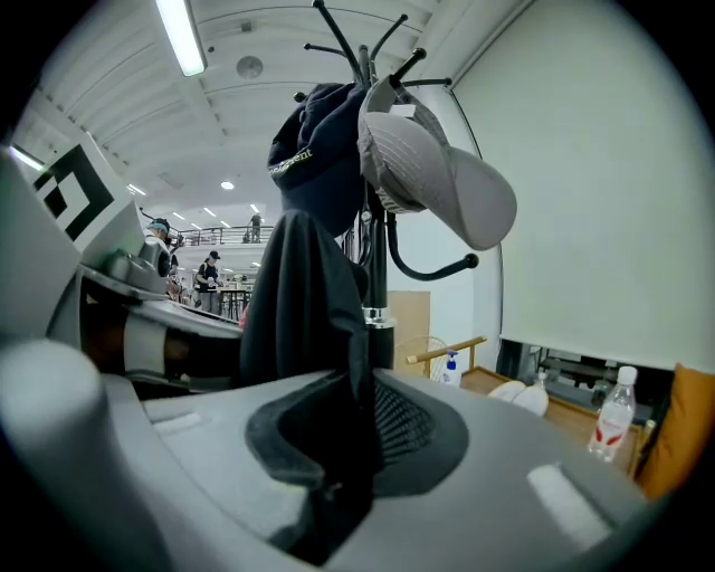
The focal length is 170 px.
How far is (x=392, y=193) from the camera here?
15.5cm

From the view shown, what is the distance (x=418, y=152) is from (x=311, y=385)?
14.7cm

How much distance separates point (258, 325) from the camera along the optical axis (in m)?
0.09

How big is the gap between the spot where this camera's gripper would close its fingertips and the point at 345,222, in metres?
0.16

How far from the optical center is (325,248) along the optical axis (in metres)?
0.10

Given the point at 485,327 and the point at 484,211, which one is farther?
the point at 485,327

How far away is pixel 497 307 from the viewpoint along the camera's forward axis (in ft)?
2.40

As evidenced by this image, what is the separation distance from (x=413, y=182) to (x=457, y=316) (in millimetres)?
877

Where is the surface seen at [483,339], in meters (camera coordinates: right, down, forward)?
(0.535, 0.231, 0.613)

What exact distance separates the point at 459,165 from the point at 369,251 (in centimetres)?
15.0

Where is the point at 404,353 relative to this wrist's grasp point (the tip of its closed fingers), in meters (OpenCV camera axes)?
(0.369, 0.483, 1.143)

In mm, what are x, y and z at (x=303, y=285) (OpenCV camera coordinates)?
(-33, 0, 98)

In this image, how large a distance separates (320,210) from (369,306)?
0.13 meters

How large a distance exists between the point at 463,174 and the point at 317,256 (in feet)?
0.60

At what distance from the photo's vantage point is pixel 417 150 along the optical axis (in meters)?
0.09

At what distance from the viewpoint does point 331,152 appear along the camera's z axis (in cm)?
15.9

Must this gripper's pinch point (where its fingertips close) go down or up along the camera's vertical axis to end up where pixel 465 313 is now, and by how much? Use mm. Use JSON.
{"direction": "down", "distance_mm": 86}

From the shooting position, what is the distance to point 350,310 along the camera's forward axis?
0.10 metres

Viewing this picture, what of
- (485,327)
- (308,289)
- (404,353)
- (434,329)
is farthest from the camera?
(404,353)

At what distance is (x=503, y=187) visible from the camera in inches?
4.91

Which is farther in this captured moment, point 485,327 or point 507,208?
point 485,327

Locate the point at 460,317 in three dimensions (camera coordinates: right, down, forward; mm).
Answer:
(524, 166, 783)

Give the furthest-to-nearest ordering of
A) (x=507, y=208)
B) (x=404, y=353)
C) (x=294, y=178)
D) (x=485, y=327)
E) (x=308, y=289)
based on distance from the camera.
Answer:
(x=404, y=353), (x=485, y=327), (x=294, y=178), (x=507, y=208), (x=308, y=289)

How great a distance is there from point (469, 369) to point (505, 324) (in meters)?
0.35

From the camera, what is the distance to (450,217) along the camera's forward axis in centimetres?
9.7

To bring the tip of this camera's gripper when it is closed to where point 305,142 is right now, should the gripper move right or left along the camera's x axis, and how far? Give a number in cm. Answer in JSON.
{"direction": "left", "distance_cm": 6.3}

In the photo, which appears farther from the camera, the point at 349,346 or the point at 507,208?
the point at 507,208
